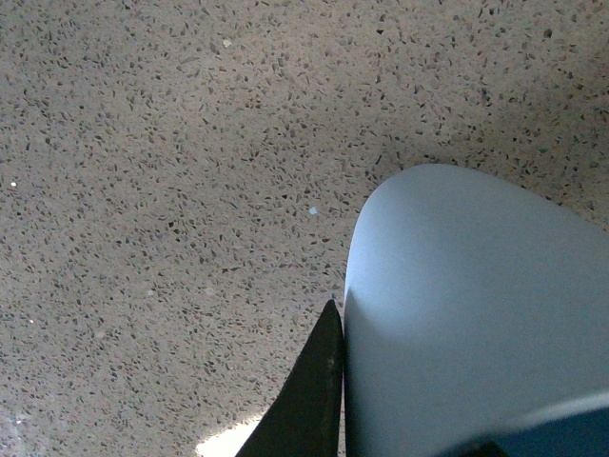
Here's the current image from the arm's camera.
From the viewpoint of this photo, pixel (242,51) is 15.5cm away.
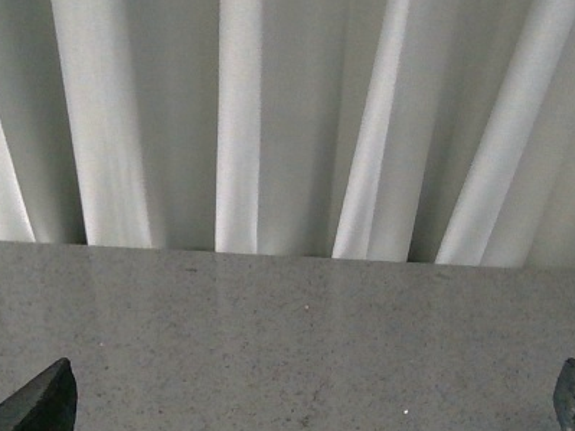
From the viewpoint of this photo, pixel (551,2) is 50.1cm away.
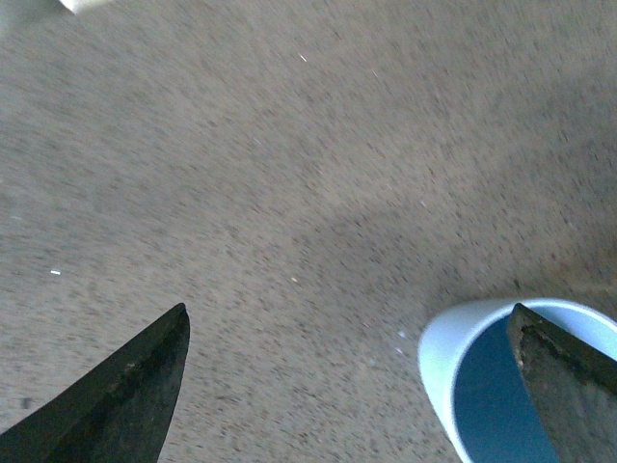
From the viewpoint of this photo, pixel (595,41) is 26.4cm away.
